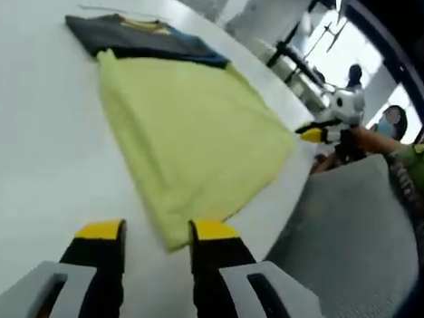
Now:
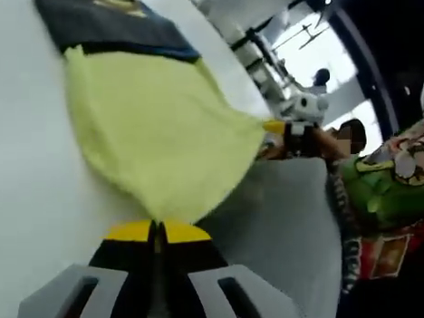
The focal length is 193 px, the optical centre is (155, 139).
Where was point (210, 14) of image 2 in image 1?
[236, 36]
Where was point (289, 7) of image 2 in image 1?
[308, 12]
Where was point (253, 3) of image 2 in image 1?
[272, 16]
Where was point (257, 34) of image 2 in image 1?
[288, 46]
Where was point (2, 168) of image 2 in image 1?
[54, 207]
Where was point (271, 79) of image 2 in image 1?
[308, 89]
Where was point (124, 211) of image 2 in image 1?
hidden
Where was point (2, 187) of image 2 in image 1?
[55, 230]
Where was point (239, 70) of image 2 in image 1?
[280, 85]
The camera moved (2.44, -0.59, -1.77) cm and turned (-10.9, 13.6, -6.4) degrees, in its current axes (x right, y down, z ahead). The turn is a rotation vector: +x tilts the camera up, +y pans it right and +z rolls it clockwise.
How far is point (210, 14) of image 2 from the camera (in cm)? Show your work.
Same point in image 1: (236, 36)
Lens distortion: too large to triangulate
Estimated depth ≈ 373.6 cm
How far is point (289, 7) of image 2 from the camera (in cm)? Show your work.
Same point in image 1: (308, 12)
Lens distortion: too large to triangulate
Estimated depth ≈ 65.1 cm
